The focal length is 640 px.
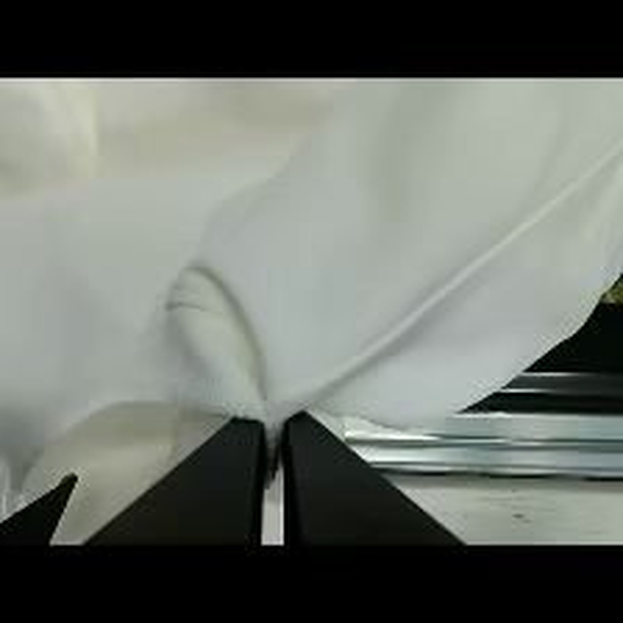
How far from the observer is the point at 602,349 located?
34.2 cm

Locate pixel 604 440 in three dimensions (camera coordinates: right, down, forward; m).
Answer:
(0.184, 0.052, 0.352)

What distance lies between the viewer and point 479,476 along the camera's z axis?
1.199ft

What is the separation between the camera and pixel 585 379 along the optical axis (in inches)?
13.65

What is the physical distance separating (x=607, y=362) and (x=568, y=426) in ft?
0.133

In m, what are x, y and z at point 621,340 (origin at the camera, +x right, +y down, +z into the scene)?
(0.186, -0.003, 0.339)

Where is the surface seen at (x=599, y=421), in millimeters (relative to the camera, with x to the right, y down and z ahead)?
(180, 41, 350)

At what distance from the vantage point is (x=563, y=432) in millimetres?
355

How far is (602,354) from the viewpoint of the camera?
1.124 feet

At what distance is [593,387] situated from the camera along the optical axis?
34.7 cm

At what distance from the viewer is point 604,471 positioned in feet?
1.167

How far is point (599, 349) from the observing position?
1.123 feet

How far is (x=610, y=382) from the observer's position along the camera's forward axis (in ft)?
1.131
